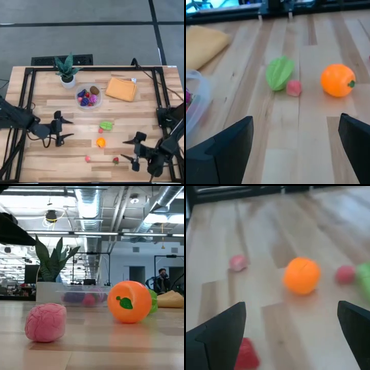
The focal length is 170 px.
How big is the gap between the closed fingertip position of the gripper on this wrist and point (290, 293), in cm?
14.2

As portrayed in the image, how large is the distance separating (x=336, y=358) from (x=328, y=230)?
288mm

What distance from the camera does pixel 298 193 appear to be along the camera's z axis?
1.876 feet

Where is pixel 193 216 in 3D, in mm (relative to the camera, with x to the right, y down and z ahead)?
(-246, -180, 479)

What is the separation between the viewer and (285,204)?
1.662 feet

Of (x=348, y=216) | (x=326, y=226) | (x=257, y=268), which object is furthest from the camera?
(x=348, y=216)

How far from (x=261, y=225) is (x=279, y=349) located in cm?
31.5

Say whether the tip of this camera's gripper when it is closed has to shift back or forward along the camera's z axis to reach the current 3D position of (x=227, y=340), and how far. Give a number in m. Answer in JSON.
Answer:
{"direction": "back", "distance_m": 0.034}

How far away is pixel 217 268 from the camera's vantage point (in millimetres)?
299

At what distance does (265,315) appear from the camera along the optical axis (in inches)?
8.78

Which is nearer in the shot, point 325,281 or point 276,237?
point 325,281

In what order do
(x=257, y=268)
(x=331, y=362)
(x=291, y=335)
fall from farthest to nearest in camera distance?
(x=257, y=268), (x=291, y=335), (x=331, y=362)

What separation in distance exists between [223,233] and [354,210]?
1.168 ft

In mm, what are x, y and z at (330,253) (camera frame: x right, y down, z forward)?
(100, -46, 319)

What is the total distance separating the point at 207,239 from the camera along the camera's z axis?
0.377 m

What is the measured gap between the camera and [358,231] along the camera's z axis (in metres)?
0.378

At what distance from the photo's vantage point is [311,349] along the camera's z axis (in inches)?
7.41

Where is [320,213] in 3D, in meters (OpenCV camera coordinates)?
(0.116, -0.174, 0.452)

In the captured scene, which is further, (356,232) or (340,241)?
(356,232)

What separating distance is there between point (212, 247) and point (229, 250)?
0.044m

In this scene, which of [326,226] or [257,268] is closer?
[257,268]

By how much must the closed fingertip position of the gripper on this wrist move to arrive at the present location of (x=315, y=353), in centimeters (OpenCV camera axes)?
(3.2, 6.5, 7.6)

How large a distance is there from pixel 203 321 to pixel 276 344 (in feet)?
0.338

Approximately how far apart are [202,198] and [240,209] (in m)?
0.155

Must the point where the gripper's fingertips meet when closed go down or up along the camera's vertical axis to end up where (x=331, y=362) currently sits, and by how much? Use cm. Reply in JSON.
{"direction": "down", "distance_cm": 7.2}

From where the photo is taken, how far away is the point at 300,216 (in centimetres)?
44.7

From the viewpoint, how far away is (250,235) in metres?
0.383
